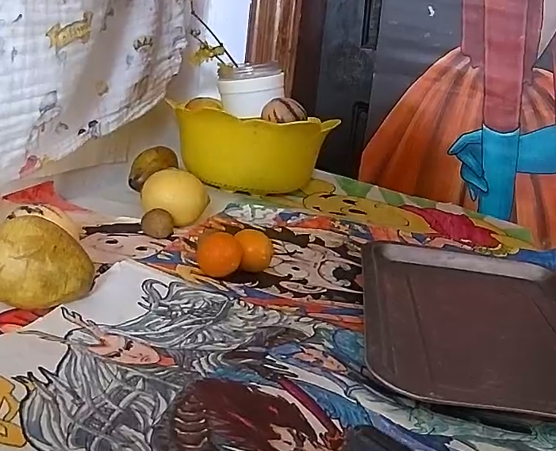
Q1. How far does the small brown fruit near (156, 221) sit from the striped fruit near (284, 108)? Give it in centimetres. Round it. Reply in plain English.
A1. Roughly 24 cm.

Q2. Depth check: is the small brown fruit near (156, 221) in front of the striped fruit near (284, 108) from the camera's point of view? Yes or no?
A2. yes

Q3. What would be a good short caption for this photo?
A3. Fruit, a bowl and a dark tray sit on a table covered with colorful character drawings.

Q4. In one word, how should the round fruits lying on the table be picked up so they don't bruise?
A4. Gently

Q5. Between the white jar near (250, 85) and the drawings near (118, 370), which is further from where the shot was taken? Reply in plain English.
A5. The white jar lies farther out.

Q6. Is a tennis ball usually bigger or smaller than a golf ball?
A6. A tennis ball is bigger than a golf ball.

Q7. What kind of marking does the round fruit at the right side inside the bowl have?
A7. It has dark stripes running over a pale skin.

